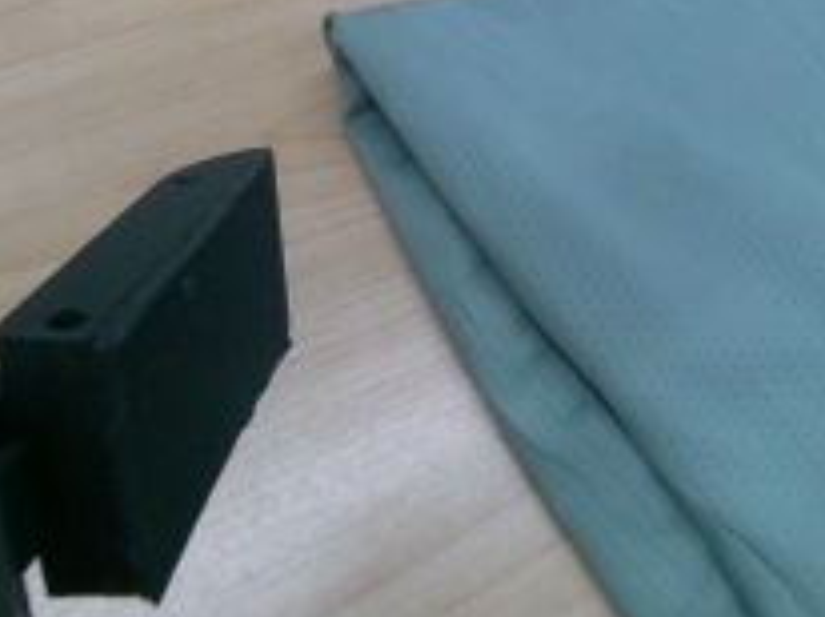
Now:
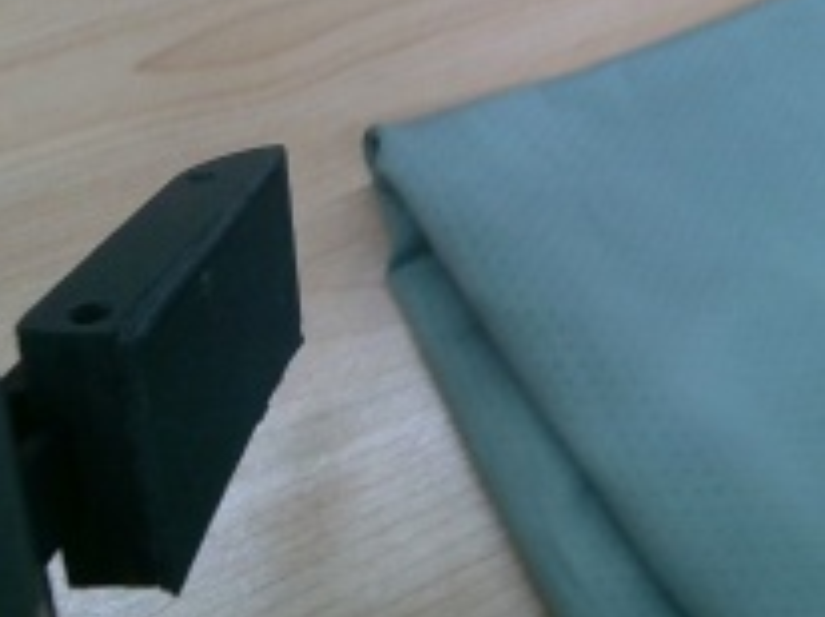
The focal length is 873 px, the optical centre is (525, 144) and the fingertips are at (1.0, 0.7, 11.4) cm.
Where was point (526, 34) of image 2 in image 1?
out of view
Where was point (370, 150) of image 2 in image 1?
[327, 31]
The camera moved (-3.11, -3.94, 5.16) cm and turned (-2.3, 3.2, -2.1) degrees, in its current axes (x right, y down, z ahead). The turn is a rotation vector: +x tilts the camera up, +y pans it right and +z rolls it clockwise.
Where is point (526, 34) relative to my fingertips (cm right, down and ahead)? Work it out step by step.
In image 1: out of view, so can't triangulate
Estimated depth ≈ 19.6 cm
Right of the camera = (x − centre x) × depth ÷ focal length = (526 − 525) × 19.6 ÷ 873 = 0.0 cm
Down from the camera = (y − centre y) × depth ÷ focal length = (34 − 144) × 19.6 ÷ 873 = -2.5 cm
Offset = (right, down, depth) − fingertips = (0.0, -2.5, 19.6) − (1.0, 0.7, 11.4) = (-1.0, -3.2, 8.2) cm
Would the fingertips close on that exact spot? no
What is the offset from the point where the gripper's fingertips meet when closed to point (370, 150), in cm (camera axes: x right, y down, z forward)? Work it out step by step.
In image 1: (327, 31)
Lens distortion: small
With the camera's turn undone = (327, 31) rotated by (2.3, -3.2, 2.1) degrees = (279, -15)
Shift in y = -15 − 150 = -165 px
Pixels from centre = -15 − 144 = -159 px
Depth = (focal length × move down − pixels from centre × move ahead) ÷ shift = (873 × (-3.94) − (-159) × 5.16) ÷ (-165) = (-3439.62 − (-820.44)) ÷ (-165) = -2619.18 ÷ (-165) = 15.9 cm
Right of the camera = (x − centre x) × depth ÷ focal length = (370 − 525) × 15.9 ÷ 873 = -2.8 cm
Down from the camera = (y − centre y) × depth ÷ focal length = (150 − 144) × 15.9 ÷ 873 = 0.1 cm
Offset = (right, down, depth) − fingertips = (-2.8, 0.1, 15.9) − (1.0, 0.7, 11.4) = (-3.8, -0.6, 4.5) cm
Would the fingertips close on that exact spot? no
